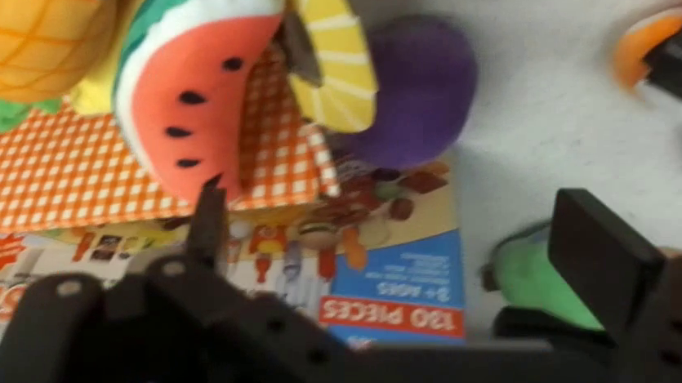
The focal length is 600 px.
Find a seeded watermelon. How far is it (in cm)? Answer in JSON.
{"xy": [206, 21], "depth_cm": 19.8}
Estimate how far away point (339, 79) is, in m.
0.220
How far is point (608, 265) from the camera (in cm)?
13.3
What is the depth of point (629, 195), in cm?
38.2
